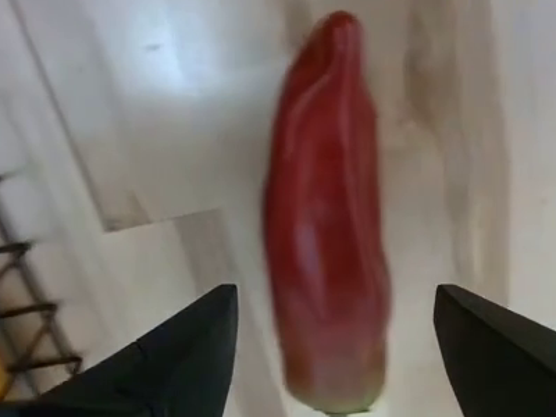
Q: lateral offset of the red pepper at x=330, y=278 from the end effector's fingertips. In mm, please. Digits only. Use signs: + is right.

-3

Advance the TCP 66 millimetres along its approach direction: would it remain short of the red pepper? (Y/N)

N

